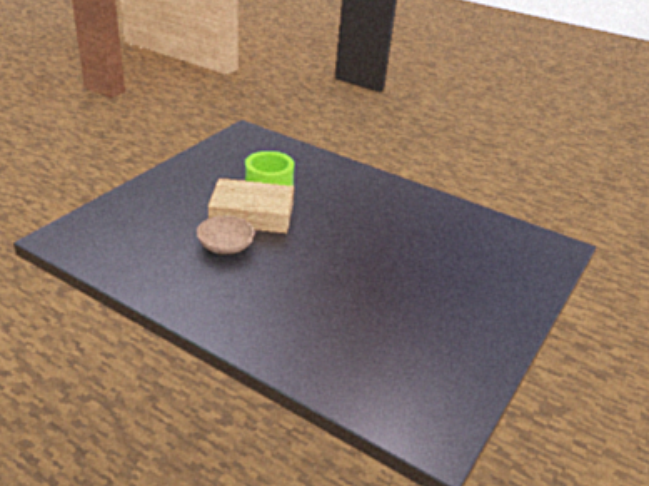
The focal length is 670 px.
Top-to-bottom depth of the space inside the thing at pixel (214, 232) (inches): 0.9
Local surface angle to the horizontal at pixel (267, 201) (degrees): 0
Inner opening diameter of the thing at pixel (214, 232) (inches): 3.7
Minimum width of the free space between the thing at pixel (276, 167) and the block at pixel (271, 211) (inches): 0.7
